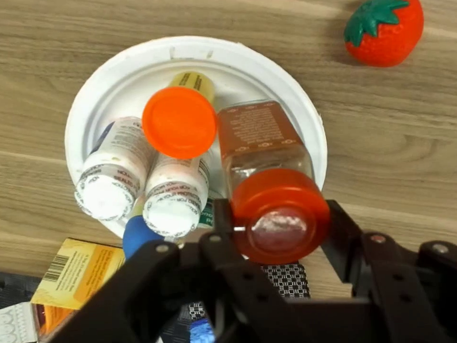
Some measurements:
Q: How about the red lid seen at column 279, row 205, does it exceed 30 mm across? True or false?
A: True
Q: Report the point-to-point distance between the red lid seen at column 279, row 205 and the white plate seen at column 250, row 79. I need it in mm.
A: 140
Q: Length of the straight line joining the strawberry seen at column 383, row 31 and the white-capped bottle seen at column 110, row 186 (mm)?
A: 192
